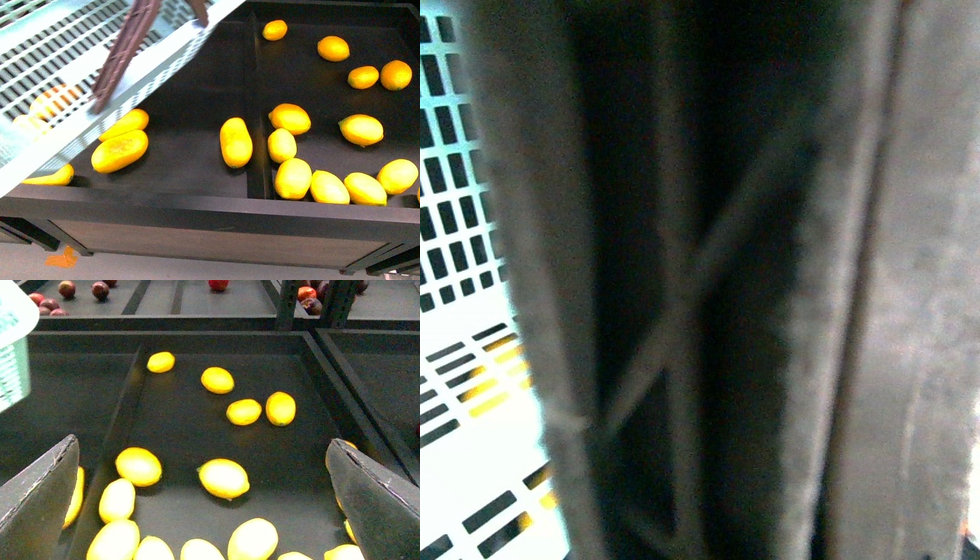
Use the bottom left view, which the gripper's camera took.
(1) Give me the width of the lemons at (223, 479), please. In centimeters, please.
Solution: around 8.0 cm
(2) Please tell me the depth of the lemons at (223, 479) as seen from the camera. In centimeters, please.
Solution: around 54.0 cm
